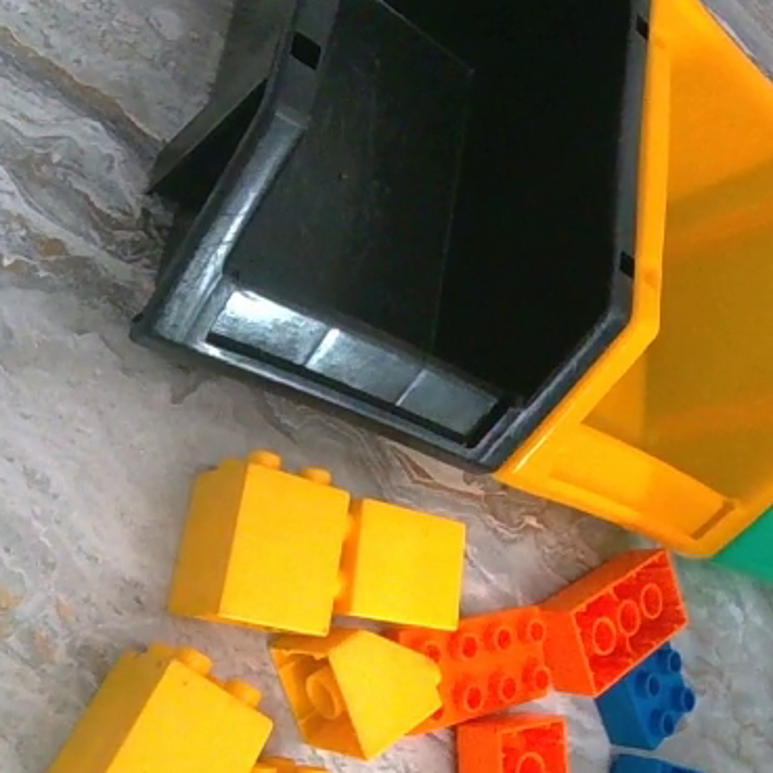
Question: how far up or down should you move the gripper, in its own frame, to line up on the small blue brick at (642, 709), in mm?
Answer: It's 157 mm down in the gripper's frame.

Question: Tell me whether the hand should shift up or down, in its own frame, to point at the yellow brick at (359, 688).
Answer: It's down in the gripper's frame.

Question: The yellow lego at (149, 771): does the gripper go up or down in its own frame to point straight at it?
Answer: It's down.

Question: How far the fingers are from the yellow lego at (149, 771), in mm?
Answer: Around 108 mm to the yellow lego at (149, 771).

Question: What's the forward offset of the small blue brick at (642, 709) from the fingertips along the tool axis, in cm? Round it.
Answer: Roughly 16 cm ahead of the tips.

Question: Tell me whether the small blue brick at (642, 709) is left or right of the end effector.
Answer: Easy: right.

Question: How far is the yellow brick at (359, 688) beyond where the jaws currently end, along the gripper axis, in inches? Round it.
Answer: 4 in forward.

